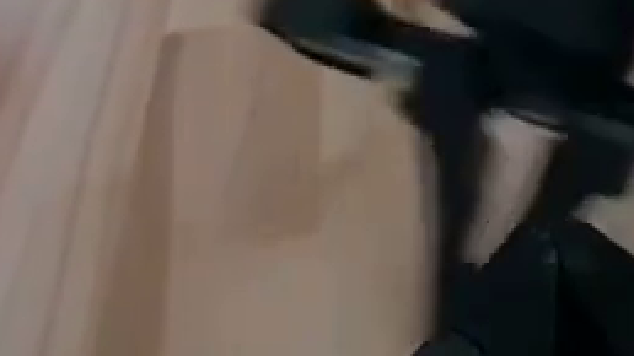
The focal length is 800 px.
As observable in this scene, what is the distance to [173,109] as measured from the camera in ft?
1.434

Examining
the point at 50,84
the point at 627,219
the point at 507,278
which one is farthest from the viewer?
the point at 50,84

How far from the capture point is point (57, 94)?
0.466 m

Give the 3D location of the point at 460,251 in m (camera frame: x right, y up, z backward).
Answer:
(0.045, -0.023, -0.251)

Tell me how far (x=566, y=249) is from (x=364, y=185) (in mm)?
283

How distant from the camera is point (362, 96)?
1.349ft

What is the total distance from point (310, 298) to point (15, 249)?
0.476 feet

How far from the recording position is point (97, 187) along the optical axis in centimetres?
41.5

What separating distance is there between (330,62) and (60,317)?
0.184 m

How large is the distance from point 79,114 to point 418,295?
8.67 inches

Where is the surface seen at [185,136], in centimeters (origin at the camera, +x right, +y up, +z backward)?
(-6.3, 2.2, -42.3)

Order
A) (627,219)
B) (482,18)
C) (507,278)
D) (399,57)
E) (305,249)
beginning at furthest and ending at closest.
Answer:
1. (305,249)
2. (627,219)
3. (399,57)
4. (482,18)
5. (507,278)

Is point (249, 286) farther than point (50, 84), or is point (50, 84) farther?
point (50, 84)

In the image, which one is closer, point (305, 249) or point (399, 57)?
point (399, 57)

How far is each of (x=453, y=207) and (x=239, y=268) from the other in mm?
141

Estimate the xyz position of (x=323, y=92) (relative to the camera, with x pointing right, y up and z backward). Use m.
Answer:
(0.004, 0.045, -0.419)

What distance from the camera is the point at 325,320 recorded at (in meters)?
0.335

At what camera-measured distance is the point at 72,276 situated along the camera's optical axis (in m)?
0.383

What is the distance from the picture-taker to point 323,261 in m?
0.353

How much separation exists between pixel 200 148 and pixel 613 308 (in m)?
0.350

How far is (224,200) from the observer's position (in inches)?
15.30

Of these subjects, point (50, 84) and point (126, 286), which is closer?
point (126, 286)

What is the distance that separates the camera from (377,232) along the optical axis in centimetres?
35.5
